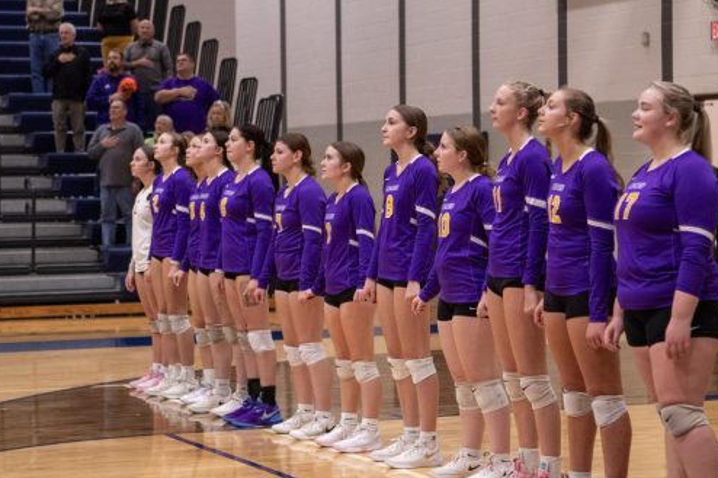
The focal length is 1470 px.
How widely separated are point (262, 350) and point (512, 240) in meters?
2.83

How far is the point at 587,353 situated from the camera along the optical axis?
18.7 feet

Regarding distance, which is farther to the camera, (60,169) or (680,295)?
(60,169)

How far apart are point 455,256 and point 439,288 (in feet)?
0.61

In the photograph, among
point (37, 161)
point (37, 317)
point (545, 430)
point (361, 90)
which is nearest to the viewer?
point (545, 430)

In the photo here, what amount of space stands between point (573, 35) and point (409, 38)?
395 centimetres

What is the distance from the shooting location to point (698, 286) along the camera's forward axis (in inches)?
200

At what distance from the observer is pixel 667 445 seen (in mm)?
5434

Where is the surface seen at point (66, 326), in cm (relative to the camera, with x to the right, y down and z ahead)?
(-296, 88, 1489)

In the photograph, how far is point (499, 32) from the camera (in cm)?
1833

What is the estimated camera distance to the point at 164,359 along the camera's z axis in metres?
10.4

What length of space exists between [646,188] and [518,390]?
1562mm

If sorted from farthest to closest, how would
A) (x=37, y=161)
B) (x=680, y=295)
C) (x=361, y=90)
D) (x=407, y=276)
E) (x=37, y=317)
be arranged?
(x=361, y=90) > (x=37, y=161) > (x=37, y=317) > (x=407, y=276) > (x=680, y=295)

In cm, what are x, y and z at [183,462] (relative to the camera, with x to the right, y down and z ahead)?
(-90, 115, 760)

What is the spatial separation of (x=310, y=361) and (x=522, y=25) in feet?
34.1

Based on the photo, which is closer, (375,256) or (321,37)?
(375,256)

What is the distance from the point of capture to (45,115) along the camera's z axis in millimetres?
18797

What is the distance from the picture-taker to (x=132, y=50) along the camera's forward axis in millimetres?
17919

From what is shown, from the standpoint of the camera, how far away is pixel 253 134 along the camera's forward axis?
896cm

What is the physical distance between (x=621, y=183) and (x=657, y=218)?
2.08 ft

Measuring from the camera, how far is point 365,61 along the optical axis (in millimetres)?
21550

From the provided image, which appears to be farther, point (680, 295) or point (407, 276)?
point (407, 276)

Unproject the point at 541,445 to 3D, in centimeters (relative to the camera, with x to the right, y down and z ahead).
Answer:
(77, 88, 625)
